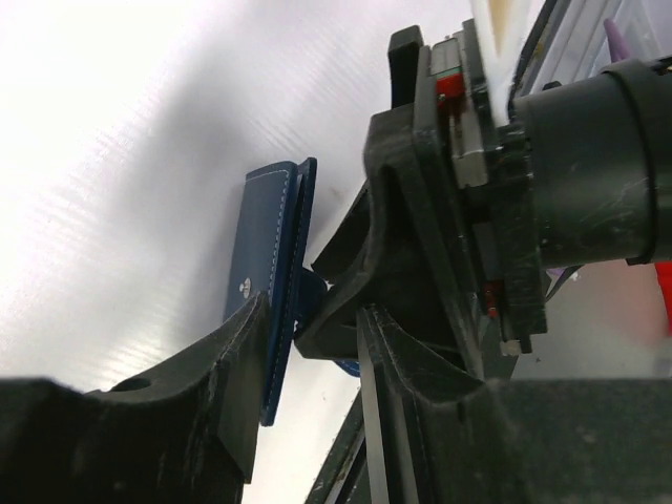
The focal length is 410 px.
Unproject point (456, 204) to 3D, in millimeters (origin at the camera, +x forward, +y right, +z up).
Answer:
(102, 29, 13)

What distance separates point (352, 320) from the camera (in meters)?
0.16

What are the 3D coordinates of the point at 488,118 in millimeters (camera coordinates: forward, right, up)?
(97, 35, 33)

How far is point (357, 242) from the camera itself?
197 mm

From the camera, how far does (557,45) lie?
370 millimetres

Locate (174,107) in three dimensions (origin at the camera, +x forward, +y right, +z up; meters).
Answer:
(0.192, -0.077, 0.070)

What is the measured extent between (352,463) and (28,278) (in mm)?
219

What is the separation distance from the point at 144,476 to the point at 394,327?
7.1 cm

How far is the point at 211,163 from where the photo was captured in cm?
20.4

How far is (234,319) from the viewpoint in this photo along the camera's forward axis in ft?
0.39

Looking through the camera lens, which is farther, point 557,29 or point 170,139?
point 557,29

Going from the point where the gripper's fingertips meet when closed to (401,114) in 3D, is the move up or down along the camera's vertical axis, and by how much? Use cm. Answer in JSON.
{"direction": "up", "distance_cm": 5.4}

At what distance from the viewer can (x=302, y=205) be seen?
163 millimetres

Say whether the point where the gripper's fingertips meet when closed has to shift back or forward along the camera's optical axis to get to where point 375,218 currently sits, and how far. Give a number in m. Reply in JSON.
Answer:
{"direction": "back", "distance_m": 0.037}

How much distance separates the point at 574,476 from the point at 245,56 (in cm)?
22.5

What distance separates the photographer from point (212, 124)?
20.3cm

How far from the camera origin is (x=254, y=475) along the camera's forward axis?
230mm

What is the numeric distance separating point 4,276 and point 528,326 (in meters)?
0.20

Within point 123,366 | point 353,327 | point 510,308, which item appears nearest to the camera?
point 510,308

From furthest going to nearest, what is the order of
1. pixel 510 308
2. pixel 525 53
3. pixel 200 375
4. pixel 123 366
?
pixel 525 53
pixel 123 366
pixel 510 308
pixel 200 375

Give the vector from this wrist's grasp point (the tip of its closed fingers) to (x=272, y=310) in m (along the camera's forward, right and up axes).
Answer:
(0.005, -0.018, -0.001)

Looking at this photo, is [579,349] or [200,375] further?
[579,349]

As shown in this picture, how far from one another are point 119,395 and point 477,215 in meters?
0.10

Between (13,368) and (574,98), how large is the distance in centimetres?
22.4

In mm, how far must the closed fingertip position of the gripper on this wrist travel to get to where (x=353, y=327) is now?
18

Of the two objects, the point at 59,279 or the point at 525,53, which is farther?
the point at 525,53

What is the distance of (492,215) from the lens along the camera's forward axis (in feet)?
0.35
